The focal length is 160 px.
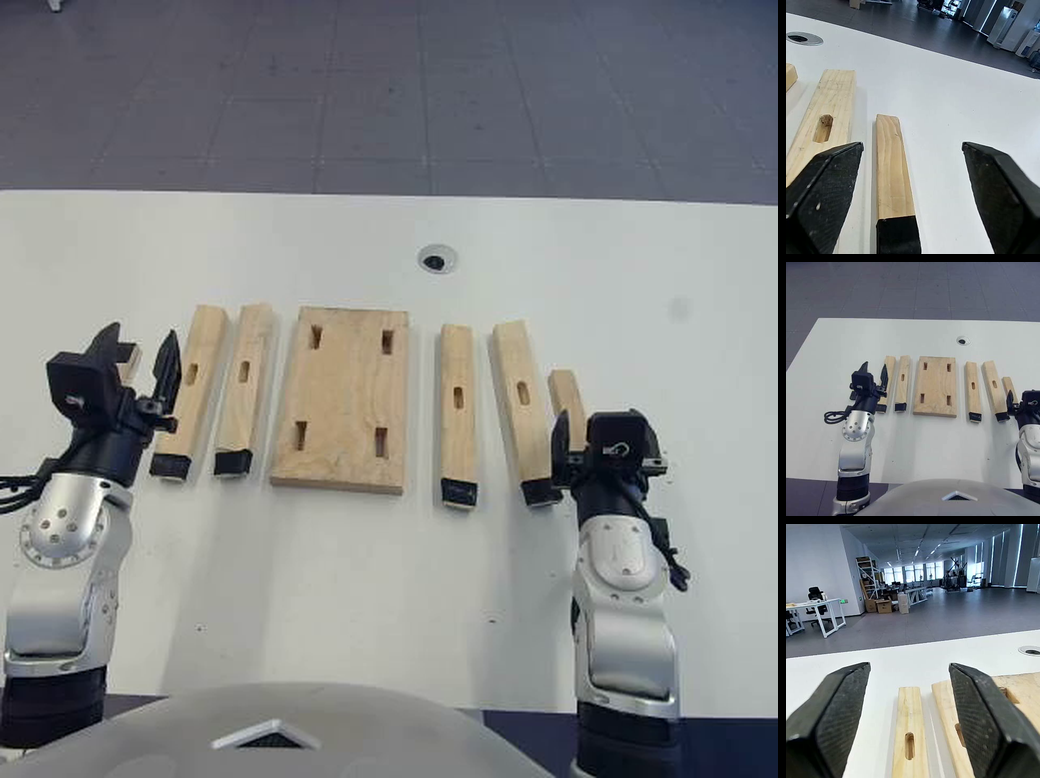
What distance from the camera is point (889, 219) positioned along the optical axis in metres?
0.101

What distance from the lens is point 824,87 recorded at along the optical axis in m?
0.173

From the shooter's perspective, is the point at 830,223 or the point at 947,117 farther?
the point at 947,117

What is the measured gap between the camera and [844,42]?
1.057 feet

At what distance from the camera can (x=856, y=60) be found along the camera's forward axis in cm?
28.5

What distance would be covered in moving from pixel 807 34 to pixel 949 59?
1.046 ft

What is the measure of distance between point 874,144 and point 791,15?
38.9 centimetres

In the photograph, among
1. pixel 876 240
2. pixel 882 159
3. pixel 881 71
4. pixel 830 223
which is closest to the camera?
pixel 830 223

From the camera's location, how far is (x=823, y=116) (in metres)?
0.143

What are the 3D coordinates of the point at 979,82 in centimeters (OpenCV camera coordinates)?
(15.6, -10.3, 38.3)

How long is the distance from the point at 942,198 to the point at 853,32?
1.305ft

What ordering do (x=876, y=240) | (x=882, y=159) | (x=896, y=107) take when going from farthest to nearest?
(x=896, y=107) > (x=882, y=159) > (x=876, y=240)

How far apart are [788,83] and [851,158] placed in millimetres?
150

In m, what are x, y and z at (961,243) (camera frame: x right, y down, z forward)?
(0.037, 0.088, 0.116)

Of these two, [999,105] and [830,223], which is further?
[999,105]

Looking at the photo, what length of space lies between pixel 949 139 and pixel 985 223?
0.450 ft

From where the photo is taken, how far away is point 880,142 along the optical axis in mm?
149

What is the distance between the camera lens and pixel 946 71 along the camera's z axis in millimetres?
373

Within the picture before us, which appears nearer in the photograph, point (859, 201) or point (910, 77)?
point (859, 201)

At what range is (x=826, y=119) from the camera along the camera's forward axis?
146 mm

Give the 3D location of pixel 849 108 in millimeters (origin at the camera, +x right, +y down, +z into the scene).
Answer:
(-61, -17, 157)

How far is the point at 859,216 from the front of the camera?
11.1cm

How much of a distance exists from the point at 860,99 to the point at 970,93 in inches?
8.50
